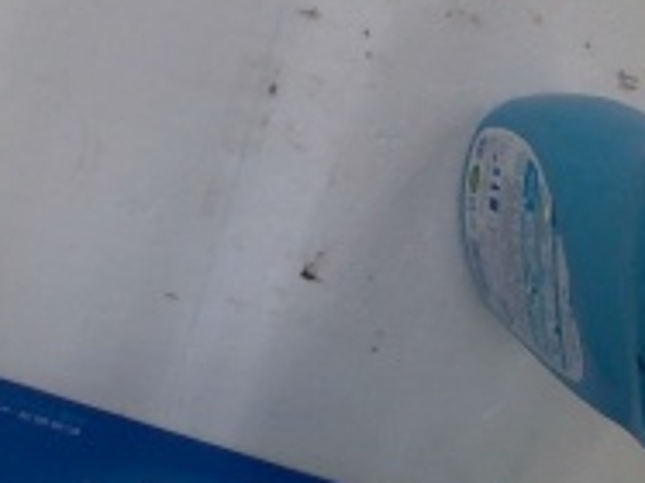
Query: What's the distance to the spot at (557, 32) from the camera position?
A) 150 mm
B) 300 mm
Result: B
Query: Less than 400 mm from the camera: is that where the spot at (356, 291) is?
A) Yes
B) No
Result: A
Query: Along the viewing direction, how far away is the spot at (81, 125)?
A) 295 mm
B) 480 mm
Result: A
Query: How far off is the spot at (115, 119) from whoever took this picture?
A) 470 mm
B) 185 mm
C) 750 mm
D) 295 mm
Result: D
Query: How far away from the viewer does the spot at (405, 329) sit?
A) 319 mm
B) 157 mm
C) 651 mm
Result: A
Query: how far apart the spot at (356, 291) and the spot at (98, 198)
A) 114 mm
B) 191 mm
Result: A
